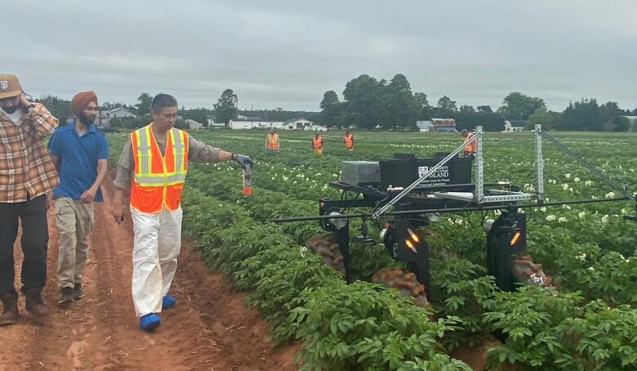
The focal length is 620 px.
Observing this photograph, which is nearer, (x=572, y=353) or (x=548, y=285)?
(x=572, y=353)

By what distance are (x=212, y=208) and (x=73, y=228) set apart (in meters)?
3.66

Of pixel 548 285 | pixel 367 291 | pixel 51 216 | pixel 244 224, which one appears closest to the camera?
pixel 367 291

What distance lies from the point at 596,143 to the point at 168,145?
133ft

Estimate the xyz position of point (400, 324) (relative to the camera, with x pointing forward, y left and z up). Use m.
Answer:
(4.07, -0.54, -0.92)

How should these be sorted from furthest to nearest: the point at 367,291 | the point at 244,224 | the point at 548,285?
the point at 244,224 > the point at 548,285 > the point at 367,291

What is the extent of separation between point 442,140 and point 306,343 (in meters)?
46.9

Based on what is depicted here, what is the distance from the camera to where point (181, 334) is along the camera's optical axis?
18.4 feet

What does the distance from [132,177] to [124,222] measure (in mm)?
5695

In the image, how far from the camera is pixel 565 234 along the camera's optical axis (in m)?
6.76

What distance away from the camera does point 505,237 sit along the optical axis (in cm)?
556

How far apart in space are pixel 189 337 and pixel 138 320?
0.68m

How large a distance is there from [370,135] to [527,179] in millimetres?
55263

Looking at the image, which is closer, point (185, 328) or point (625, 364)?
point (625, 364)

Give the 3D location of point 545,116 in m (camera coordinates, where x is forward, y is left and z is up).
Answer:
(73.44, -26.94, 8.20)

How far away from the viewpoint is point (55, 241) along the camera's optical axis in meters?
9.66

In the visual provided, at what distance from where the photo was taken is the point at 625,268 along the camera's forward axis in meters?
5.45

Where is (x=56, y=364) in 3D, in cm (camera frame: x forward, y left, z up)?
(485, 205, -141)

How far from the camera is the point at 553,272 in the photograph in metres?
6.03

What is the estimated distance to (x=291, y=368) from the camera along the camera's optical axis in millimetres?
4707

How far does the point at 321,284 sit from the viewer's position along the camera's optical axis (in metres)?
5.34

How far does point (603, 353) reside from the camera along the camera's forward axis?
3572 mm

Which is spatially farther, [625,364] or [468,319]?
[468,319]
